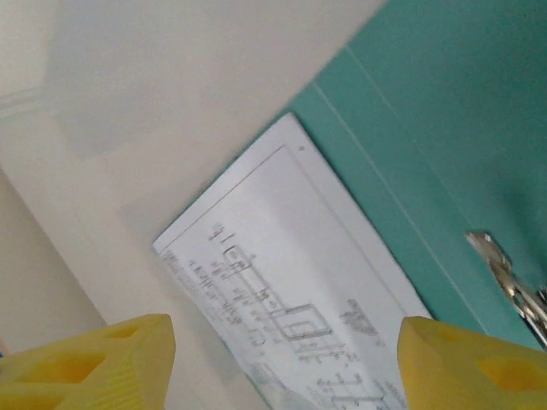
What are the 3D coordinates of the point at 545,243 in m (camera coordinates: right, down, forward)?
(0.086, 0.012, 0.115)

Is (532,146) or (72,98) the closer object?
(532,146)

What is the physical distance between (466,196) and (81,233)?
1.467ft

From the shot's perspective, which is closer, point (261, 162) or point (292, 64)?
point (292, 64)

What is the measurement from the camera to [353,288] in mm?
182

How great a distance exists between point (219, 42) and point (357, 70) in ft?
0.224

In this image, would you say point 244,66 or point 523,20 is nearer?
point 523,20

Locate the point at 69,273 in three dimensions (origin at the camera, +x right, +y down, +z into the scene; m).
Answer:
(-0.342, 0.116, 0.631)

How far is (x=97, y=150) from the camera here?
0.304m

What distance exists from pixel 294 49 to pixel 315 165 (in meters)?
0.047

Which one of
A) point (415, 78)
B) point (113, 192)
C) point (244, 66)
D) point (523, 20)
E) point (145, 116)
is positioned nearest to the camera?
point (523, 20)

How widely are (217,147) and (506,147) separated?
135 millimetres

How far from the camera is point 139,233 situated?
13.04 inches

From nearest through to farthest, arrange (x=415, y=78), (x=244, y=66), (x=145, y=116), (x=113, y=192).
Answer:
(x=415, y=78), (x=244, y=66), (x=145, y=116), (x=113, y=192)

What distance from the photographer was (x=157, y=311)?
404 millimetres

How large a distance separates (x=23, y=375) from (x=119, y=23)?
0.642 ft

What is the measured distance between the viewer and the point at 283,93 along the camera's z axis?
0.504ft

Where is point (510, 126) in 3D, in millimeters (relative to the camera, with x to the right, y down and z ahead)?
(69, -23, 106)

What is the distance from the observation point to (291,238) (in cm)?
19.6

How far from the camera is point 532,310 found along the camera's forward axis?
125 millimetres

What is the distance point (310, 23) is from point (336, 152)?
4.9 cm

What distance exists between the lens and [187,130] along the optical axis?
21.1 centimetres

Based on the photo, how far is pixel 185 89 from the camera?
7.66 inches
